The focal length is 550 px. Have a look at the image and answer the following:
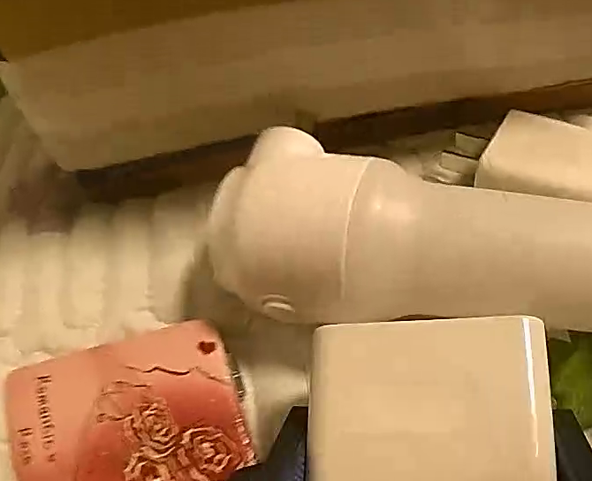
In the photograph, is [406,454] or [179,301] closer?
[406,454]

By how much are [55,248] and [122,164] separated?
36 millimetres

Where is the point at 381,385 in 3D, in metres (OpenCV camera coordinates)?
(0.016, 0.028, 0.102)

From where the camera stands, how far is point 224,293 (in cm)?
15.3

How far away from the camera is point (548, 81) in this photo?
155 mm

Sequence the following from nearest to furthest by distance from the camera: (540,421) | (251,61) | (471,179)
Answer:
(540,421) → (251,61) → (471,179)

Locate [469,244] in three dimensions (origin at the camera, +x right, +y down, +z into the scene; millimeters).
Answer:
(38, 1, 116)

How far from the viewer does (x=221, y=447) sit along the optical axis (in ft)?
0.407

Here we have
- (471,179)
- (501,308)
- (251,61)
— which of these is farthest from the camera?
(471,179)

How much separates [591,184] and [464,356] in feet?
0.217

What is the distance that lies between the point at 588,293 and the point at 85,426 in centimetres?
12.7

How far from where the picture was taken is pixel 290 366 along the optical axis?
0.138m

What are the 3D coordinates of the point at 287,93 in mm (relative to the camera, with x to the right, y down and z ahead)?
(-3, -40, 146)

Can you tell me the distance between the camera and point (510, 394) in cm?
9.3

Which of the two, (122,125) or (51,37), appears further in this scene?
(122,125)

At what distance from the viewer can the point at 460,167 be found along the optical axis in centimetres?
16.2

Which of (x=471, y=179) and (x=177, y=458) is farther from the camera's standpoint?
(x=471, y=179)

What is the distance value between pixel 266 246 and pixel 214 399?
4.1cm

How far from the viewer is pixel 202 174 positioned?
17.1 cm

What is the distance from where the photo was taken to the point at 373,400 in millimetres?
101

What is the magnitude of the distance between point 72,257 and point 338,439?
10.8 cm

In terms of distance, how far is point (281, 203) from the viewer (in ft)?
0.405
